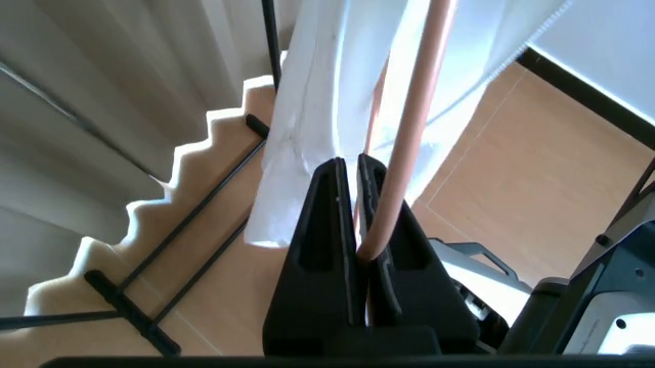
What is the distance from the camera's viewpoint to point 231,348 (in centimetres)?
106.3

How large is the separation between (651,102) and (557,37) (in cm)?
43.1

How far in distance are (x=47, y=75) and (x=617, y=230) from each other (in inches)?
35.27

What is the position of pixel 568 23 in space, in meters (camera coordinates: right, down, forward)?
(0.937, -0.615, 1.261)

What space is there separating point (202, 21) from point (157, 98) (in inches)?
9.50

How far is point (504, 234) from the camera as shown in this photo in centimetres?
122.5

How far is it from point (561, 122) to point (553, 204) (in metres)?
0.38

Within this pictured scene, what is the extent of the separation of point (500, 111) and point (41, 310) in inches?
72.22

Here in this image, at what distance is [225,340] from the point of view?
42.10 inches

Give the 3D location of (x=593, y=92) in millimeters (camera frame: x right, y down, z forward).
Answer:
(1111, -375, 1358)

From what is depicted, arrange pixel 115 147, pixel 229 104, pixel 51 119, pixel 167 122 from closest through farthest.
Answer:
pixel 51 119 < pixel 115 147 < pixel 167 122 < pixel 229 104

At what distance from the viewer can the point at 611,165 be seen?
133.0 cm

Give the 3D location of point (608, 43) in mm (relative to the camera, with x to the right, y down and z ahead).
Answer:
(1056, -520, 1223)

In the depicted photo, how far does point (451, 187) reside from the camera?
1279 millimetres

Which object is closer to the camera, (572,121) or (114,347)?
(114,347)

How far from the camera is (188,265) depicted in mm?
1133

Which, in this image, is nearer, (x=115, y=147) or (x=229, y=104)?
(x=115, y=147)

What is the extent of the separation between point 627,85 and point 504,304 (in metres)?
1.08

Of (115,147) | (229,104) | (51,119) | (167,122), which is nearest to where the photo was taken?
(51,119)

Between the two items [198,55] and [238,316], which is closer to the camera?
[198,55]

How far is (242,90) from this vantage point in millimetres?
1202

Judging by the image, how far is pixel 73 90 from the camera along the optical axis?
2.230 ft

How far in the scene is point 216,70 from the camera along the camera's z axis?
1026 mm
